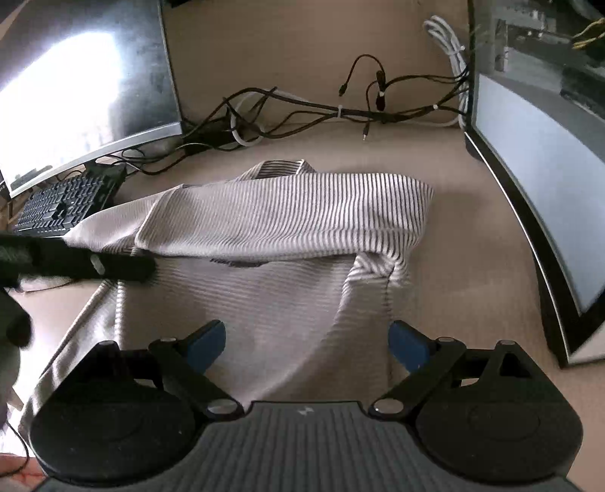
Distance, point (74, 237) to point (514, 306), in centimeters? Roughly is fine. Answer in JSON. Answer: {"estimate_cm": 52}
How far is the striped sweater near (287, 242) from where the picture was taken, in centimeters? Roughly is fine. Answer in JSON. Answer: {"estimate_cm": 23}
Work out how far the can near (215, 254) is from point (502, 78). I need it in centimeters. Roughly is fine. Answer in JSON. Answer: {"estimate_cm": null}
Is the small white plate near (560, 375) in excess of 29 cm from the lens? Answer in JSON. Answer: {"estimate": null}
